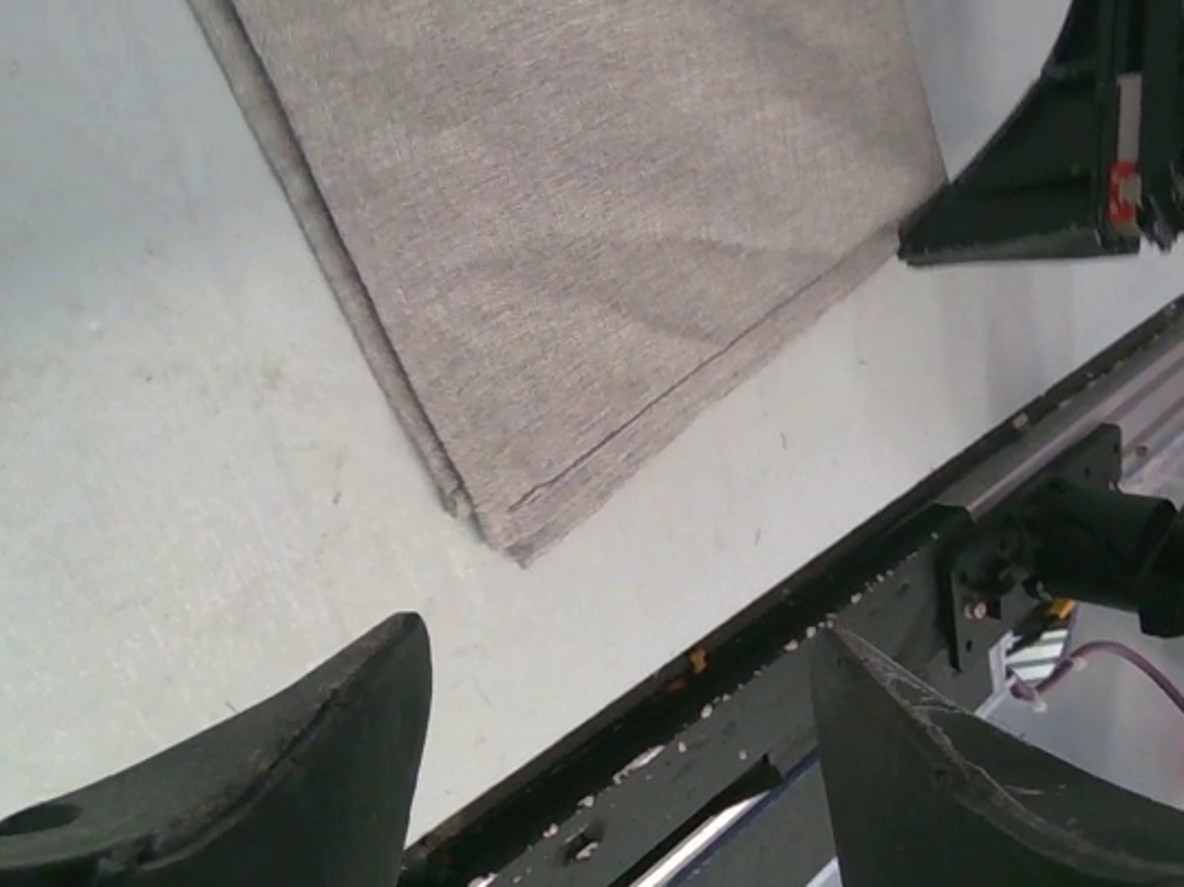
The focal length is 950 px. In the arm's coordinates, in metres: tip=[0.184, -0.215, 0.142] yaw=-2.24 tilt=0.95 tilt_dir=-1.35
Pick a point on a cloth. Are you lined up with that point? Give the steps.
Cloth: at (605, 182)
Spot straight below the gripper: (277, 528)
Offset right in the picture: about 0.113 m
Offset up in the picture: about 0.099 m
Picture right, in the arm's axes = (cos(yaw), sin(yaw)) = (cos(-2.24), sin(-2.24)) = (-0.620, -0.784)
Picture up, in the arm's axes = (-sin(yaw), cos(yaw)) = (0.784, -0.620)
Move = offset right * picture right + offset up * picture up = 0.113 * (-0.620, -0.784) + 0.099 * (0.784, -0.620) = (0.008, -0.150) m
Target = tip + move = (0.184, -0.215) + (0.008, -0.150) = (0.192, -0.365) m
Distance to move = sqrt(0.008^2 + (-0.150)^2) = 0.150 m
Lined up (within 0.02 m)? 0.150 >= 0.02, so no
